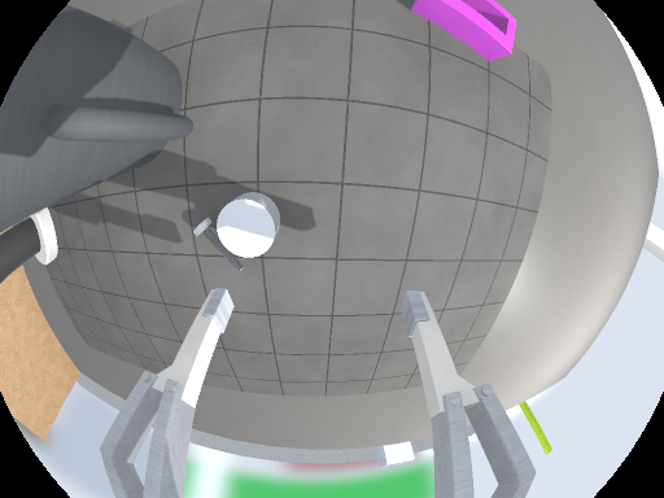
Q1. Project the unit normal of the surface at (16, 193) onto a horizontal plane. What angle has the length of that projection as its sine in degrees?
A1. 90°

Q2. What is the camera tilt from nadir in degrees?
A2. 25°

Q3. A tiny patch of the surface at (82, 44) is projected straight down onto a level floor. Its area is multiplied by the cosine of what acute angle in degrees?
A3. 89°

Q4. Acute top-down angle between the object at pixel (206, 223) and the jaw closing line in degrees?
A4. 54°

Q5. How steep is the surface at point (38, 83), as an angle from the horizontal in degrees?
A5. 90°

